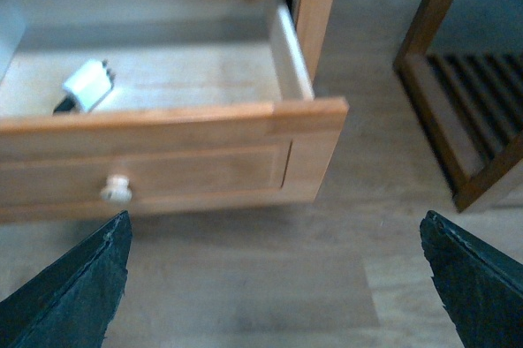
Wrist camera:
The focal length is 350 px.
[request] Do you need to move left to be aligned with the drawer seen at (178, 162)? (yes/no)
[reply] Yes.
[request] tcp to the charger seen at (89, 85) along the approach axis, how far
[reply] 0.291 metres.
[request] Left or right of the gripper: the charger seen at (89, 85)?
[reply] Left.
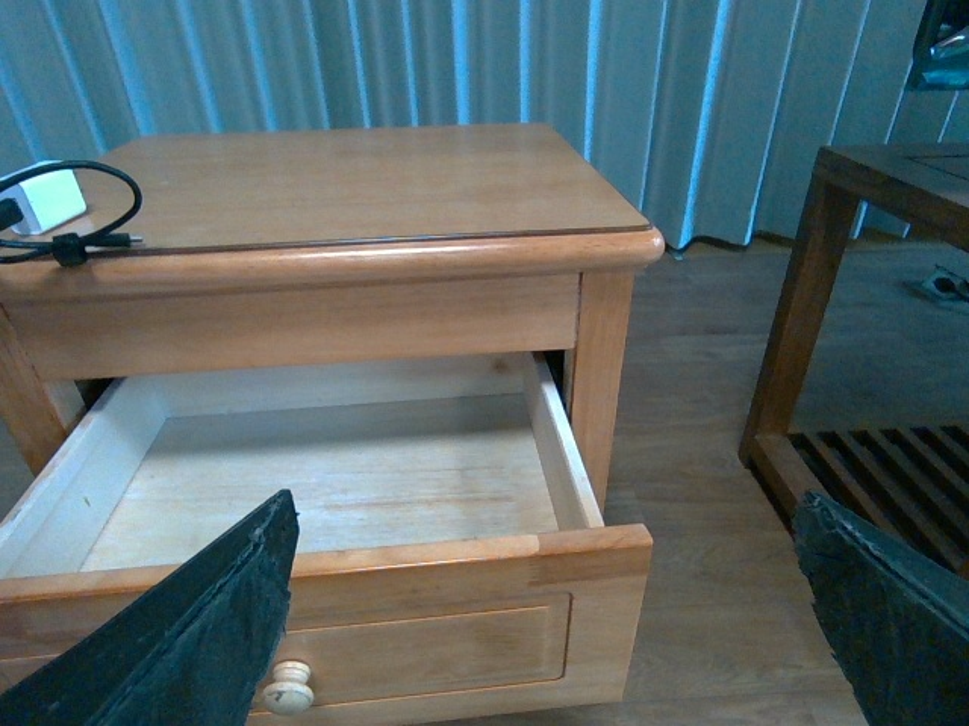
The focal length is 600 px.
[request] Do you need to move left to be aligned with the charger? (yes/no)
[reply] Yes.
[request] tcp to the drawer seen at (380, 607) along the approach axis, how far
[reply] 0.120 metres.
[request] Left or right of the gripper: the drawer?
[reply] Left.
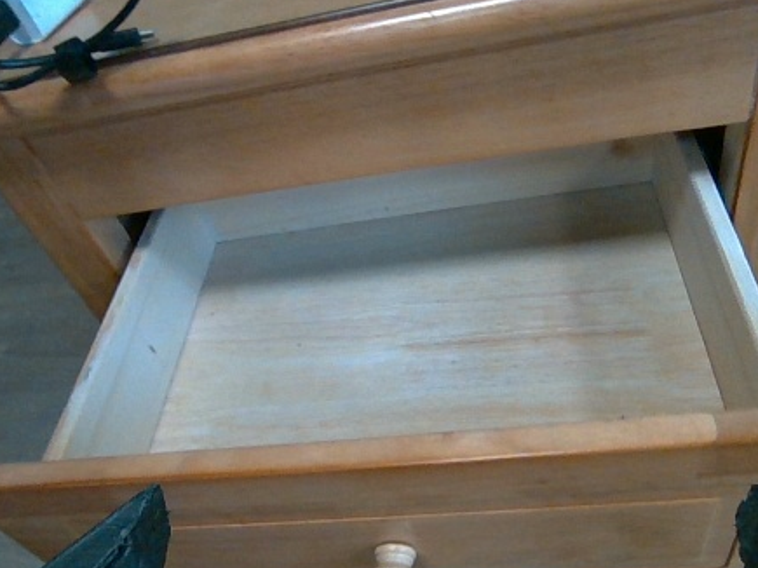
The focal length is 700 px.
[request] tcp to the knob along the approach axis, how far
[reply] 0.138 metres.
